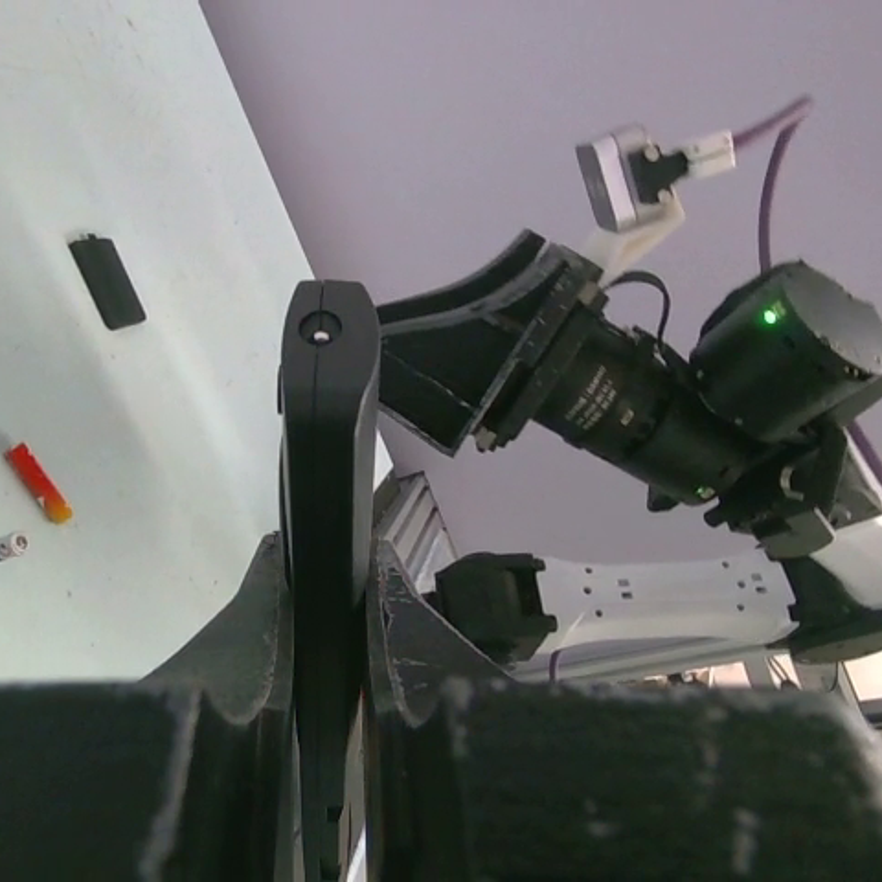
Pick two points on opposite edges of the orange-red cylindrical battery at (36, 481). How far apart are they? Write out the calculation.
Real size ≈ 4.2 cm
Endpoints: (13, 448), (65, 520)
Size in the image = √((65 - 13)² + (520 - 448)²) = 89 px
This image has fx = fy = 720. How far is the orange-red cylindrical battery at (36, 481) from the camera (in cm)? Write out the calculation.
Distance = focal length · real size / size in the image = 720 · 4.2 / 89 = 34.0 cm
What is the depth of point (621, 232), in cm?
31.2
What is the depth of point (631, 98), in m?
0.693
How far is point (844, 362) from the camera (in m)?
0.278
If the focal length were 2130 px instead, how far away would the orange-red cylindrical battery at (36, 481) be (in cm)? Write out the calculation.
Distance = focal length · real size / size in the image = 2130 · 4.2 / 89 = 100.5 cm
